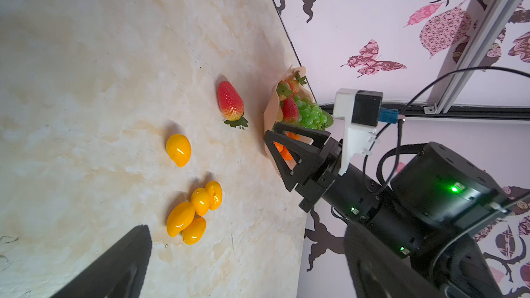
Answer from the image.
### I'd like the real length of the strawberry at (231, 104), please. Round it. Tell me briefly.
7 centimetres or so.

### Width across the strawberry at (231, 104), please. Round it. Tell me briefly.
I'd say 4 centimetres.

